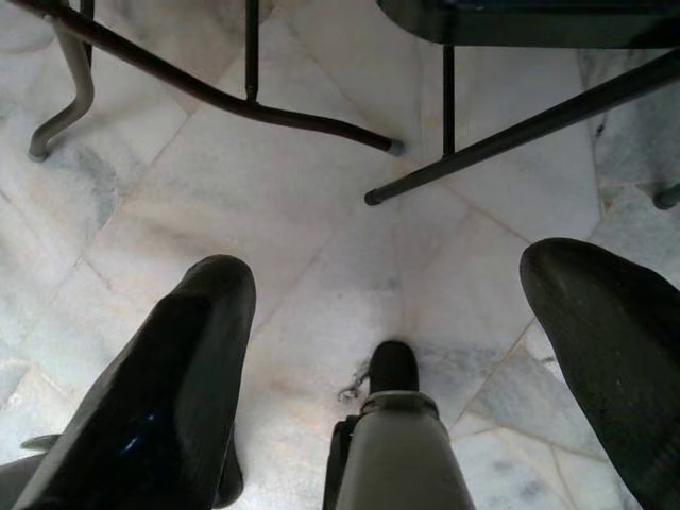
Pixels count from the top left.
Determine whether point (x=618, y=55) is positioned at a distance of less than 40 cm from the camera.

no

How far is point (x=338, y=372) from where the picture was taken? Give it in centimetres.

Close to 64.7 cm.

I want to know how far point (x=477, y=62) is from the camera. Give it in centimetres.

66.9 cm, roughly.

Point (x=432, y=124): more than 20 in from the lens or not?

yes

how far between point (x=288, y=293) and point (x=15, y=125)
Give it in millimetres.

Around 576 mm, point to point.

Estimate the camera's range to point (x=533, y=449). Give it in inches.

About 24.0 in.

